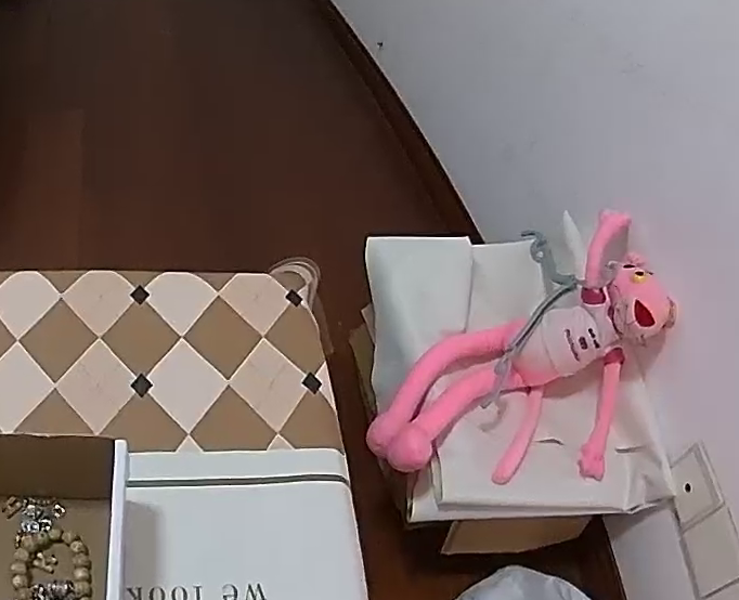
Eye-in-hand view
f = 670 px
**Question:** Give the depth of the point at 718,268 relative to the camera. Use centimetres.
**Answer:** roughly 73.4 centimetres

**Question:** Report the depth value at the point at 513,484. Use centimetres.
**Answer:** roughly 77.1 centimetres

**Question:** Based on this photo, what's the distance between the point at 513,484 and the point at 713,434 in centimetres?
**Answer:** roughly 26.7 centimetres

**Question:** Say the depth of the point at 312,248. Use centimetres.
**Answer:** roughly 127.6 centimetres

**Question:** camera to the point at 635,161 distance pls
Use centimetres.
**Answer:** roughly 86.6 centimetres

